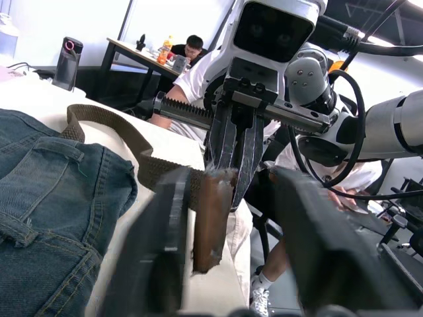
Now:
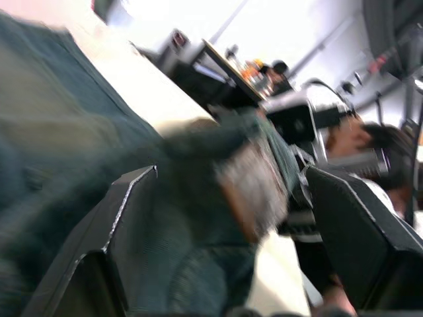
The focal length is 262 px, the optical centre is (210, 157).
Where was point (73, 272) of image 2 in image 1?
on the gripper
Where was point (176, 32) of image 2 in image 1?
[67, 41]
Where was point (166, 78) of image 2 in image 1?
[60, 89]
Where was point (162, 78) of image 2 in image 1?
[54, 89]
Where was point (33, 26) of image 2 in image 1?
out of view
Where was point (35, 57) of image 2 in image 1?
out of view
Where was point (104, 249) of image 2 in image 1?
on the gripper
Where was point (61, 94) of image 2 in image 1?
out of view
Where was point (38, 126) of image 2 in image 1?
out of view
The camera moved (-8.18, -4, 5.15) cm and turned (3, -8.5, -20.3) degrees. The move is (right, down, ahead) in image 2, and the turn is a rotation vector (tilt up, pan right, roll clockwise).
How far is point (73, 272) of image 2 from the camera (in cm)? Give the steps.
Same point in image 1: it moves with the camera, so can't triangulate
Depth by eye ~ 5.5 cm
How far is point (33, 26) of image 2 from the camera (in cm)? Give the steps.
Same point in image 1: out of view, so can't triangulate
Depth by eye ~ 30.4 cm
